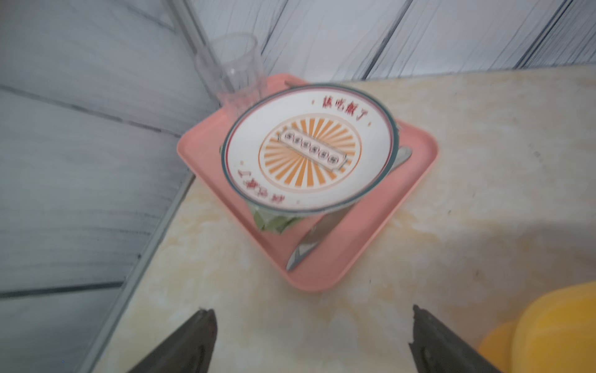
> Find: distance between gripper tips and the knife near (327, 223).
approximately 116 millimetres
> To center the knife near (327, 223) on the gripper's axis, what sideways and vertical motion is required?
right: 25 millimetres, then down: 30 millimetres
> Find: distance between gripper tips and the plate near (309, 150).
approximately 174 millimetres
